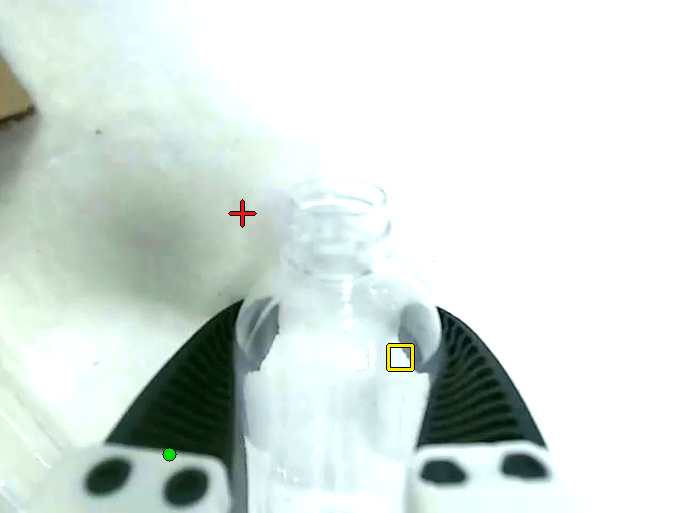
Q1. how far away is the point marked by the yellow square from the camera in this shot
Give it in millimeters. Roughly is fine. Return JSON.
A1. {"answer_mm": 120}

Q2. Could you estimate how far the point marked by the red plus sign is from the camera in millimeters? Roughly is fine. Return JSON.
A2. {"answer_mm": 126}

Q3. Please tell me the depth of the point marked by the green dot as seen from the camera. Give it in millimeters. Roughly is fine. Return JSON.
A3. {"answer_mm": 79}

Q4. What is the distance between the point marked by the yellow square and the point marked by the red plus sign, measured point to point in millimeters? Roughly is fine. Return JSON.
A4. {"answer_mm": 55}

